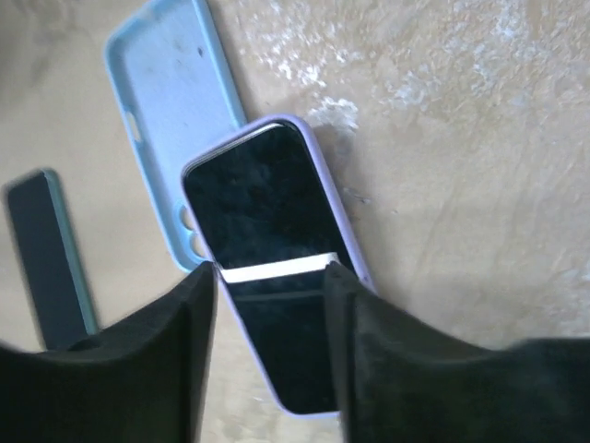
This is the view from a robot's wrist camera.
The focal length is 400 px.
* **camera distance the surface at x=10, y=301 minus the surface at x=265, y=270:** 15.8cm
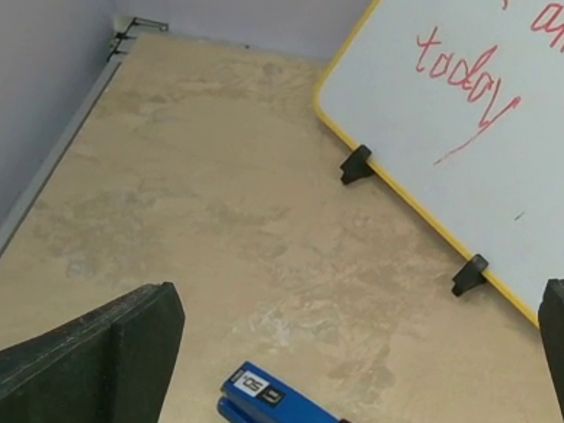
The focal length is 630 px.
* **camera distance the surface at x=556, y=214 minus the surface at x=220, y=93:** -20.3cm
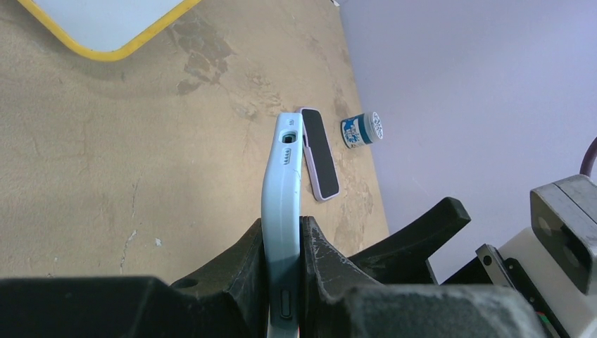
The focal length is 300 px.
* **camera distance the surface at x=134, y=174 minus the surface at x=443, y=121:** -48.7cm
